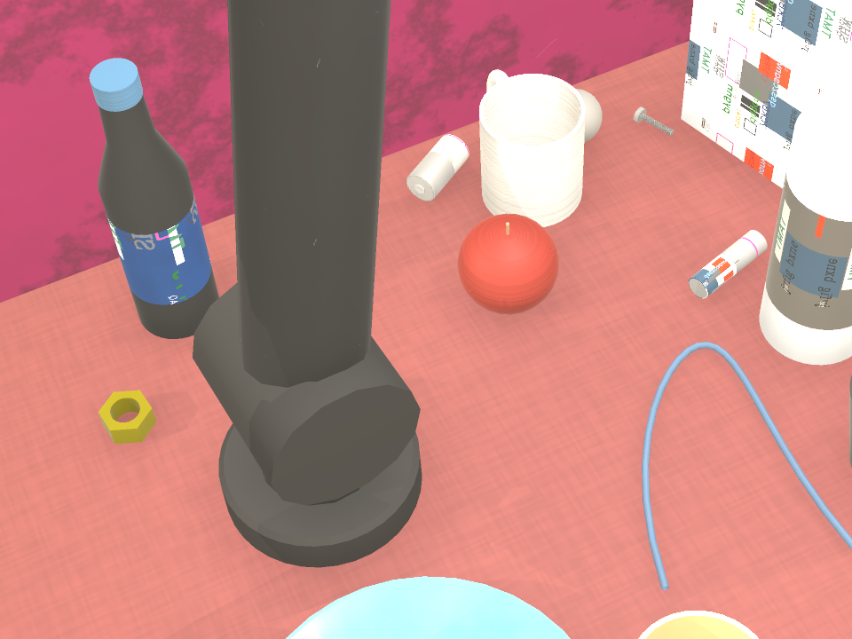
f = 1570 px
What's the camera depth reading for the bottle at (151, 209)? (Unit: metres)
1.026

What's the camera's distance to the bolt at (642, 115)? (Unit: metres)
1.237

Need the farther of the battery at (437, 168) and the spot at (227, 175) from the camera.
spot at (227, 175)

Which one is less deep in the scene, the spot at (387, 609) or the spot at (331, 224)?
spot at (331, 224)

is the camera less than 0.4 m away from the spot at (785, 229)
No

what depth is the spot at (331, 614) at
(Unit: metres)
0.967

distance camera the spot at (200, 458)
(Unit: metres)
1.070

